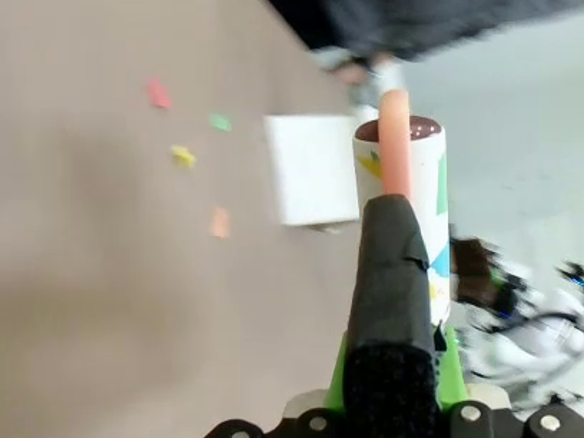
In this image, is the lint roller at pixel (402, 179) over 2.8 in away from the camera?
Yes.
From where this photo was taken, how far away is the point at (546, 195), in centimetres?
Around 386.9 cm.
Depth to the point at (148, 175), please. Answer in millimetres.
About 283 mm from the camera.
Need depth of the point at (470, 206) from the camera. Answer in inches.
It's 163.0 in away.
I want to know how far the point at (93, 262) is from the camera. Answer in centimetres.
It's 22.9 cm away.
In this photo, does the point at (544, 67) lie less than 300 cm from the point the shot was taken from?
No.
